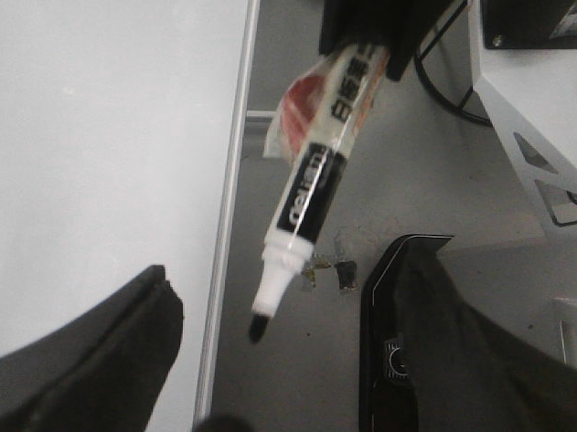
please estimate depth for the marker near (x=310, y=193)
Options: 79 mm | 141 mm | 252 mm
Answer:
141 mm
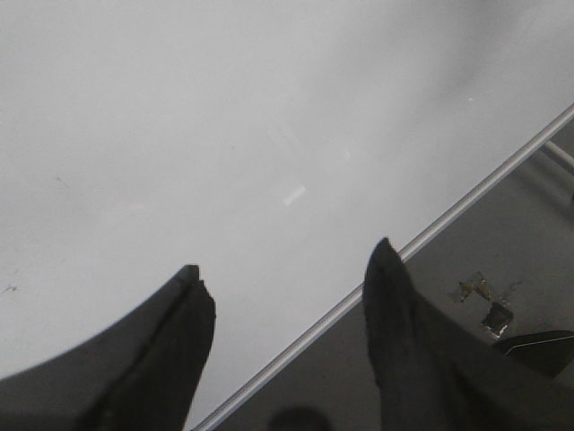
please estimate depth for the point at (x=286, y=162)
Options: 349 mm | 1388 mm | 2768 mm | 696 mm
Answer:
349 mm
